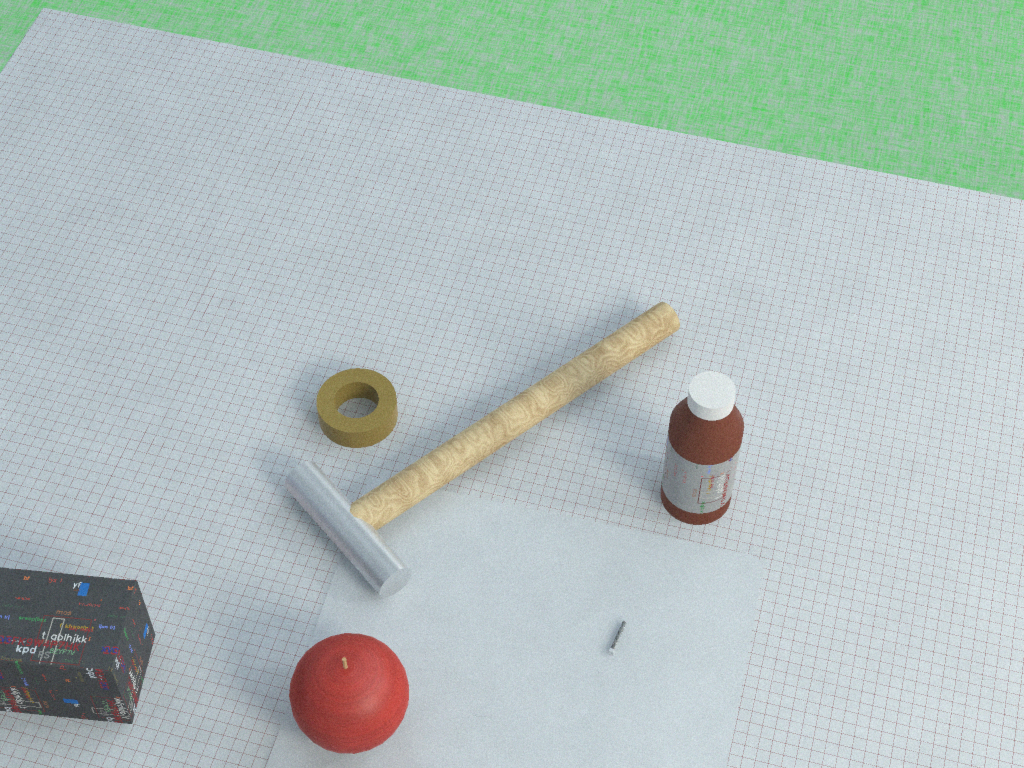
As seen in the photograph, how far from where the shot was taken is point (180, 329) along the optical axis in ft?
4.25

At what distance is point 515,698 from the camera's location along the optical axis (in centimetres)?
111.3

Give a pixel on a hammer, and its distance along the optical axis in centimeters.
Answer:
(461, 453), 119.9 centimeters

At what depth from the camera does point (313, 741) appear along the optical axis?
106.3cm

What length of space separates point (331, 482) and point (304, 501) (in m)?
0.02

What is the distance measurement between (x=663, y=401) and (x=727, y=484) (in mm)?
113

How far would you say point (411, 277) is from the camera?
4.354ft

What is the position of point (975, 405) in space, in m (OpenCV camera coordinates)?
(0.336, 0.016, 1.255)

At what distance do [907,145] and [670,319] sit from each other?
1.35 metres

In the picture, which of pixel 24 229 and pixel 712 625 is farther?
pixel 24 229

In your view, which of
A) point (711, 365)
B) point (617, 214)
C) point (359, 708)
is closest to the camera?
point (359, 708)

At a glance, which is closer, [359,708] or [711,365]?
[359,708]

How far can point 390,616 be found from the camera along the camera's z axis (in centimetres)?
114.8

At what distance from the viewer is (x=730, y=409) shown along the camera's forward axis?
3.646 ft

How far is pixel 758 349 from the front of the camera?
1.29 metres

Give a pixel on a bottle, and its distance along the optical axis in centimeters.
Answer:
(702, 451), 112.4 centimeters

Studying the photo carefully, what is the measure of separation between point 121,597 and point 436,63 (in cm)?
166.2

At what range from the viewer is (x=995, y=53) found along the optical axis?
263.0cm

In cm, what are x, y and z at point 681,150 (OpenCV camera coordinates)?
(13.8, -19.0, 140.9)
